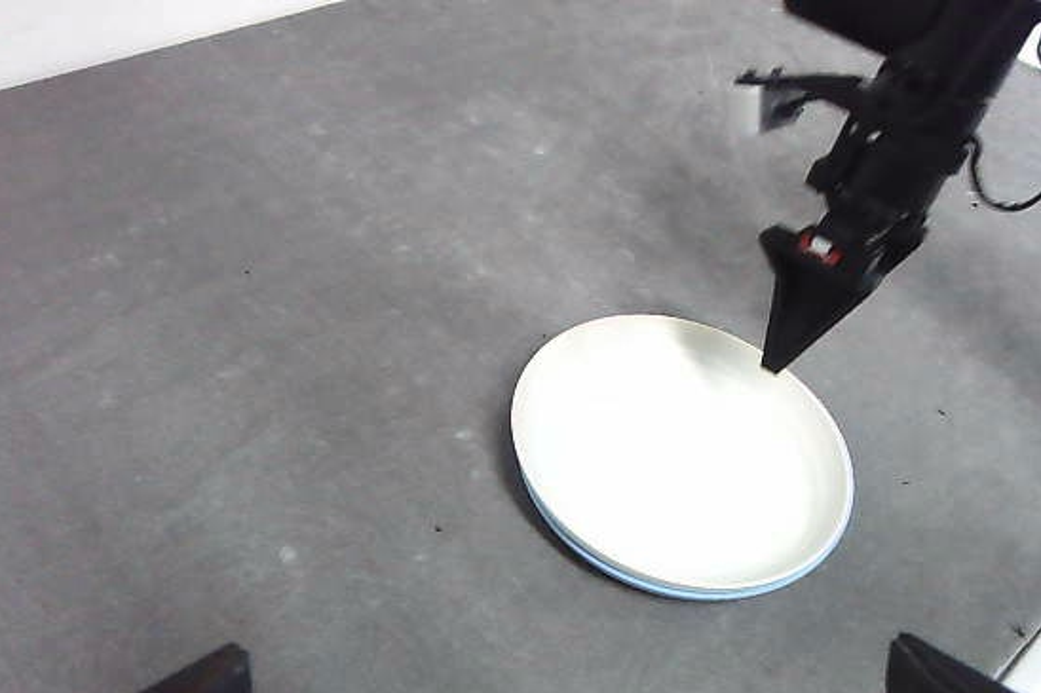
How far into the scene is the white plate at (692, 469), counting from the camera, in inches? 20.4 inches
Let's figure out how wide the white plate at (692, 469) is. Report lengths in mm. 202 millimetres
